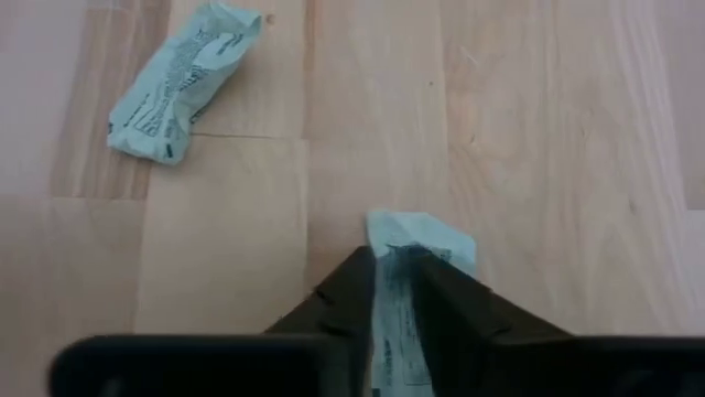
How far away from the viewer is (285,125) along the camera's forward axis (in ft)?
0.315

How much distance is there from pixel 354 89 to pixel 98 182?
0.231ft

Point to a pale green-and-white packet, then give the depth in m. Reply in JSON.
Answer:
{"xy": [424, 234], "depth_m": 0.098}

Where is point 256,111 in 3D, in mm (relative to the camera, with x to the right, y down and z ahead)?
(-26, -24, 95)

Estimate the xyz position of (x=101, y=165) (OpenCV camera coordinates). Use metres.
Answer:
(-0.062, -0.009, 0.087)

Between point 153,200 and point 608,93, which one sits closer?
point 153,200

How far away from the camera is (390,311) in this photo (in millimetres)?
94

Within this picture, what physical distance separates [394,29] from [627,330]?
0.390 feet

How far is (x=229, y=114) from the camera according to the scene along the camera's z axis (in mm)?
93

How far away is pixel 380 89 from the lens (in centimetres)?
10.5

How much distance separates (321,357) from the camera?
0.035 meters

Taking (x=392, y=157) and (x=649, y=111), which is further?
(x=649, y=111)

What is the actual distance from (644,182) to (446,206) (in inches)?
2.89

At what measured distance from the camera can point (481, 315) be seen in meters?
0.065

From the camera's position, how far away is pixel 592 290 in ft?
0.365

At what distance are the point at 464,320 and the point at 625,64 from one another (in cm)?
11.8

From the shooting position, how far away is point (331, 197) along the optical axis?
0.313ft
